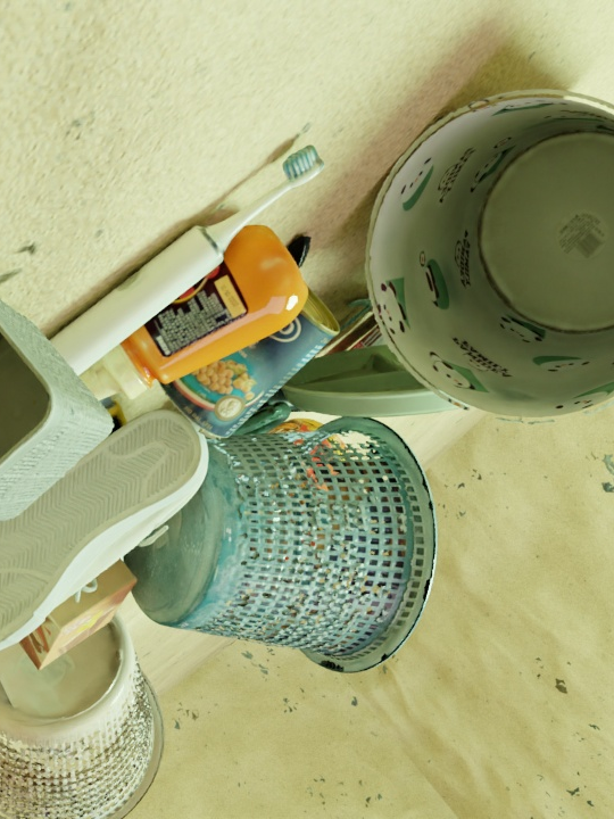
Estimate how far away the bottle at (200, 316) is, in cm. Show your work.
Opposite edges: (101, 398), (278, 236)
True size ≈ 14.5 cm
Apparent size = sqrt((278 - 101)^2 + (398 - 236)^2) = 240 px
Focal length ≈ 1040 px
Distance = focal length * true size / apparent size = 1040 * 14.5 / 240 = 62.8 cm
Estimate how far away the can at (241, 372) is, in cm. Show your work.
Opposite edges: (187, 415), (335, 317)
True size ≈ 12.1 cm
Apparent size = sqrt((335 - 187)^2 + (415 - 317)^2) = 178 px
Distance = focal length * true size / apparent size = 1040 * 12.1 / 178 = 70.7 cm
